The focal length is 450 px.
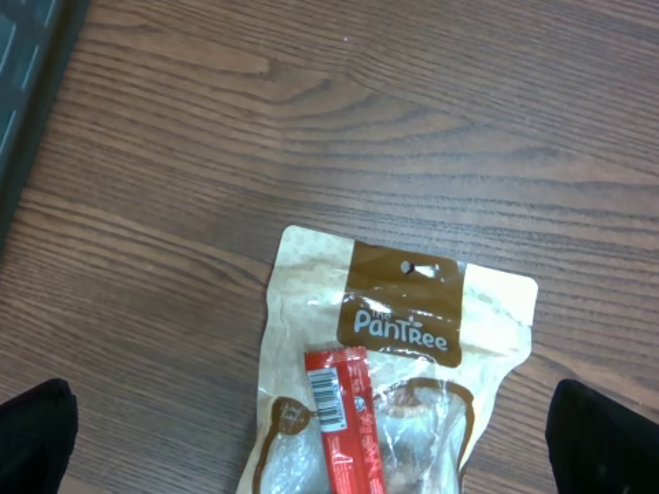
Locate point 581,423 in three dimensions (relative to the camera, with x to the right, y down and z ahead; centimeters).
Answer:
(4.5, 3.1, 8.1)

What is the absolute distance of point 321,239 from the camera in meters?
0.273

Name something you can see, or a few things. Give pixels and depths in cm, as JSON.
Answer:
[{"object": "snack pouch", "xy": [398, 371], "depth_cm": 24.6}]

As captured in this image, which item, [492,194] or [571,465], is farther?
[492,194]

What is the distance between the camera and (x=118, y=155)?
0.889ft

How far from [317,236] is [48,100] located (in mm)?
185

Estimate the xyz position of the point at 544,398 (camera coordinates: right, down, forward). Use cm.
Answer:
(4.3, 3.1, 9.2)

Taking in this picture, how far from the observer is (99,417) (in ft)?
0.868

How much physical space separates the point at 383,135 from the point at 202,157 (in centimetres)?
11.3

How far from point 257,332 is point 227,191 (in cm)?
8.9

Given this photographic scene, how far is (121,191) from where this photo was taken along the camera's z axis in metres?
0.270

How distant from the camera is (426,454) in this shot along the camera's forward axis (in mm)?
252

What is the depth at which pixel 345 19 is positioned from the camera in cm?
28.1

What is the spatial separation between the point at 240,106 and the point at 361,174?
0.087 m

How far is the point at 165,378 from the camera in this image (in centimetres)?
26.7

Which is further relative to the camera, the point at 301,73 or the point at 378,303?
the point at 301,73

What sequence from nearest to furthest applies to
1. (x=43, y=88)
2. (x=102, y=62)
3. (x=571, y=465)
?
(x=571, y=465) → (x=43, y=88) → (x=102, y=62)

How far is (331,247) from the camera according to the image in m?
0.272
